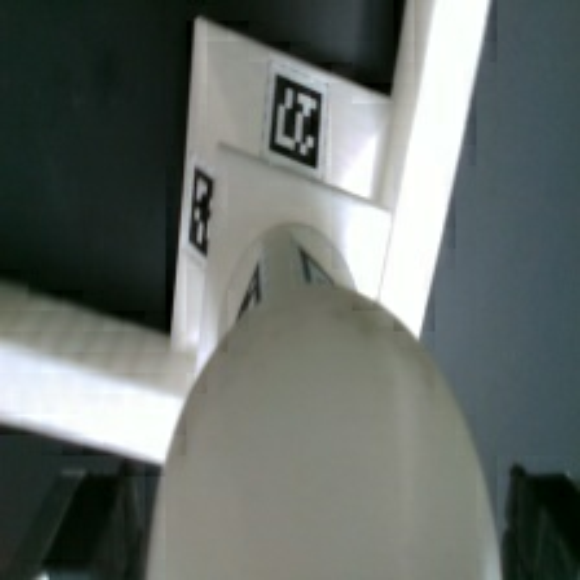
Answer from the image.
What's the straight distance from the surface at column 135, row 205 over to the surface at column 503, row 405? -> 20.1 cm.
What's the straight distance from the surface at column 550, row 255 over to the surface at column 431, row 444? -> 18.5 cm.
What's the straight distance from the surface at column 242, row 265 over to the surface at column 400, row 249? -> 7.4 cm.
